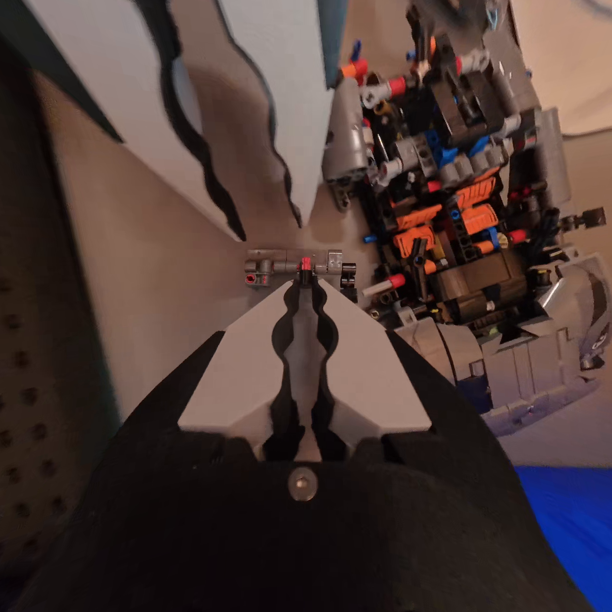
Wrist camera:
1. Which one is more distant from the lens: the tan table seen at (165, 258) or the small black-and-red pin seen at (304, 268)?
the tan table
2. Which one is more distant from the lens: the point at (583, 555) or the point at (531, 468)?
the point at (531, 468)
3. Which one is more distant from the lens: the point at (404, 312) or the point at (138, 7)?
the point at (404, 312)
4. Which one is more distant from the lens: the point at (425, 165) or the point at (407, 267)?
the point at (407, 267)
5. If I'm looking through this camera, how far away is the point at (31, 481)?
15.1 cm
